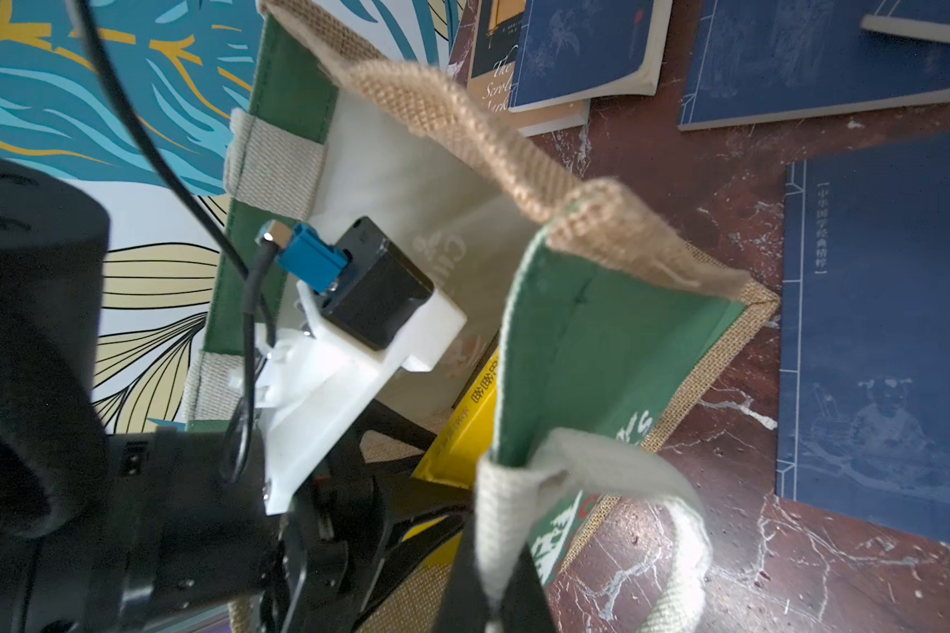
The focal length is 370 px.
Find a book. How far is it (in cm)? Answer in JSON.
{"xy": [903, 305], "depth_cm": 18.8}
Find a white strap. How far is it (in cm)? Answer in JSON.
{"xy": [275, 163], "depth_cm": 17.6}
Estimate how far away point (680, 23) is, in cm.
27.5
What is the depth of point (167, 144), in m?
0.349
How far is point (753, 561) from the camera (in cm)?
22.8
